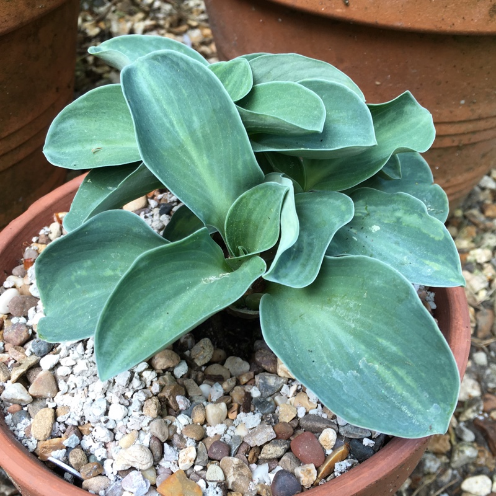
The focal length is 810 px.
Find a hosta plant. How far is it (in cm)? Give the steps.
Position in the image: (258, 224)
Edge pixels: (54, 122), (457, 370)
Span in the image = sqrt((457 - 54)^2 + (370 - 122)^2) = 473 px
Real span ≈ 18.7 cm
Depth = focal length * real span / span in the image = 810 * 18.7 / 473 = 32.0 cm
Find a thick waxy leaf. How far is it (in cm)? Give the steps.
Position in the image: (364, 348)
Edge pixels: (271, 284), (450, 416)
Span in the image = sqrt((450 - 271)^2 + (416 - 284)^2) = 222 px
Real span ≈ 8.3 cm
Depth = focal length * real span / span in the image = 810 * 8.3 / 222 = 30.3 cm
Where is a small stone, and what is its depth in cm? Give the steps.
Position in the image: (317, 423)
Edge pixels: (299, 421), (369, 431)
Span in the image = sqrt((369 - 299)^2 + (431 - 421)^2) = 71 px
Real span ≈ 3.1 cm
Depth = focal length * real span / span in the image = 810 * 3.1 / 71 = 35.4 cm
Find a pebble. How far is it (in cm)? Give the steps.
Position in the image: (308, 449)
Edge pixels: (296, 437), (322, 464)
Span in the image = sqrt((322 - 296)^2 + (464 - 437)^2) = 37 px
Real span ≈ 1.6 cm
Depth = focal length * real span / span in the image = 810 * 1.6 / 37 = 35.0 cm
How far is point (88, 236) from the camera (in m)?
0.318
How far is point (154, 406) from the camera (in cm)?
35.5
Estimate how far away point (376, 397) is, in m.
0.297
